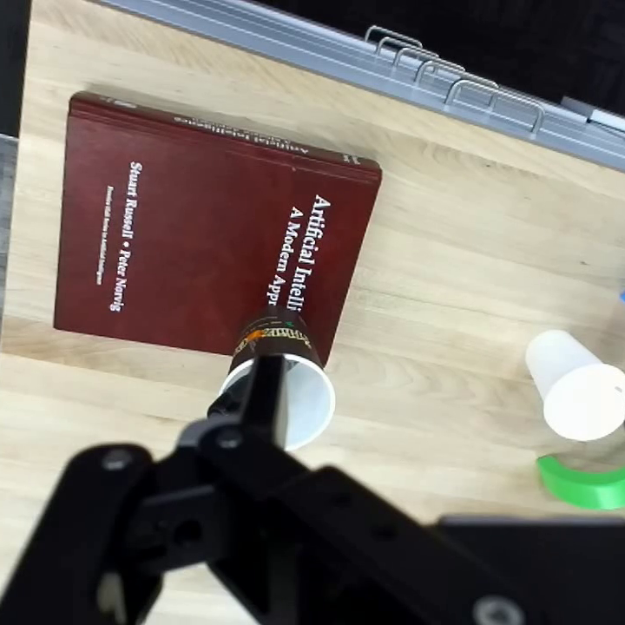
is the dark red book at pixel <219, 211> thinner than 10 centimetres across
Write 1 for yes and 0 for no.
0
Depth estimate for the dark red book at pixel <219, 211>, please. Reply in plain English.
Looking through the camera, the dark red book at pixel <219, 211> is about 514 millimetres away.
